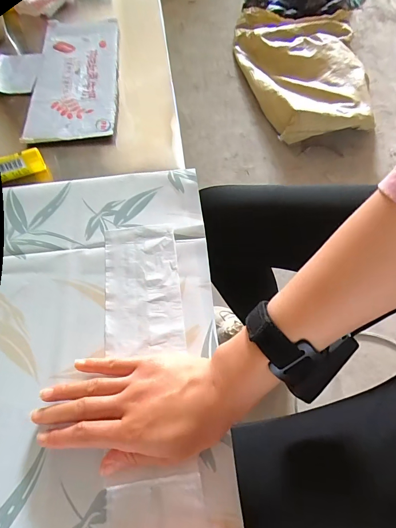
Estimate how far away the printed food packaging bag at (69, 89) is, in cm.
55.3
